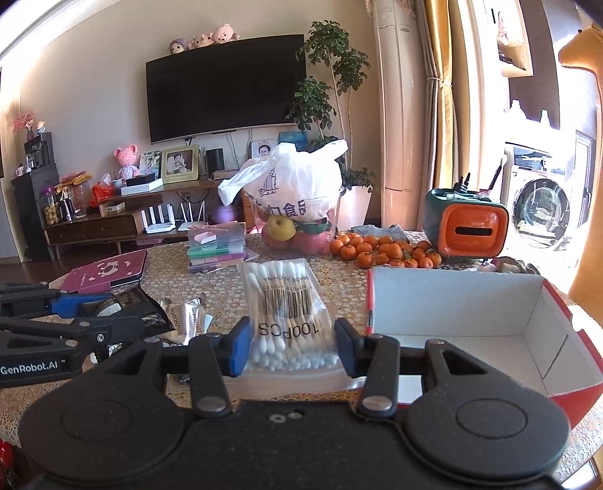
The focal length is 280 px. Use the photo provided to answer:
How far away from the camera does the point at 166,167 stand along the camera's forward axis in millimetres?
1967

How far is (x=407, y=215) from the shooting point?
66.01 inches

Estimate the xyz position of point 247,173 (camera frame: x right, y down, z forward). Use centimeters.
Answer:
(-10.0, -17.4, 56.0)

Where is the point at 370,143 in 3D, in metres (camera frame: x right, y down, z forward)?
(0.497, -0.764, 1.725)

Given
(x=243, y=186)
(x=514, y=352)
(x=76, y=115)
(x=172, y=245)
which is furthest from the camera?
(x=76, y=115)

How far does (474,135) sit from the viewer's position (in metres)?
1.22

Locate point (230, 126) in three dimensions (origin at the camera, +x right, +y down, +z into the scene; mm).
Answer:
(-463, -934, 1811)

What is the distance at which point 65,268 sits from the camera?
1805mm

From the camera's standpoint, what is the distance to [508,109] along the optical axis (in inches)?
51.38

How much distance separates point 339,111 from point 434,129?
0.61 meters

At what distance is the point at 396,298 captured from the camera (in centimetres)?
36.3

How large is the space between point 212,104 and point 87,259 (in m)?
1.62

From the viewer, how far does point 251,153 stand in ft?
6.45

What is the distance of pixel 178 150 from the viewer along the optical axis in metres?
1.93

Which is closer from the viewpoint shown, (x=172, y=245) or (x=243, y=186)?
(x=243, y=186)

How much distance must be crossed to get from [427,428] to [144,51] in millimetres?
2549

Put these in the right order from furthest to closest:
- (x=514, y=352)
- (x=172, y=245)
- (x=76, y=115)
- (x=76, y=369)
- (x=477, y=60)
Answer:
1. (x=76, y=115)
2. (x=477, y=60)
3. (x=172, y=245)
4. (x=514, y=352)
5. (x=76, y=369)

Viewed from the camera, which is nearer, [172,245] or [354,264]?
[354,264]

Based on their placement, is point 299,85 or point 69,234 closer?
point 299,85

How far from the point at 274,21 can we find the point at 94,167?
191.7cm

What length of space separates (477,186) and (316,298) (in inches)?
64.20

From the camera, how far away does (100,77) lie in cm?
158.9

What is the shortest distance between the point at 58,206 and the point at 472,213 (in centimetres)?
285.8
